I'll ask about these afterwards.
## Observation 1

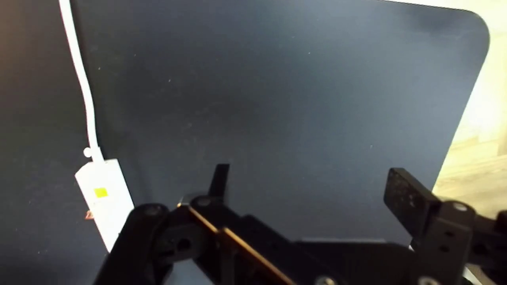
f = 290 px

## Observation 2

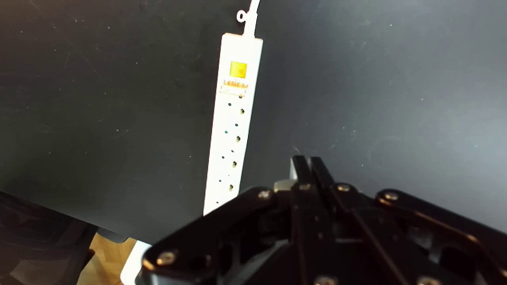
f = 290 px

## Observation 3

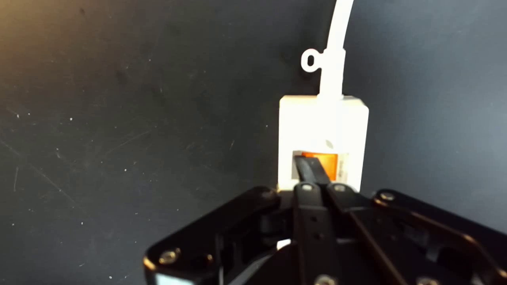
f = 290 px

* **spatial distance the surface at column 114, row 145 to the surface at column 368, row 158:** 195 millimetres.
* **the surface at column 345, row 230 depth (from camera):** 109 millimetres.
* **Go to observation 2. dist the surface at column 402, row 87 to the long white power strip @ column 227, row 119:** 247 millimetres.
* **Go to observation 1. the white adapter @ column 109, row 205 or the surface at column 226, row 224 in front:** The surface at column 226, row 224.
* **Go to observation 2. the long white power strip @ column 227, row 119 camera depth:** 410 millimetres.
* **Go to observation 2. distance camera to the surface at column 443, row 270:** 74 millimetres.
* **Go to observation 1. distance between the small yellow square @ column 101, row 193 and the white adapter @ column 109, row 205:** 27 millimetres.
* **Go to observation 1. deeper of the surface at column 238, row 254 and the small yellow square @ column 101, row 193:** The small yellow square @ column 101, row 193.
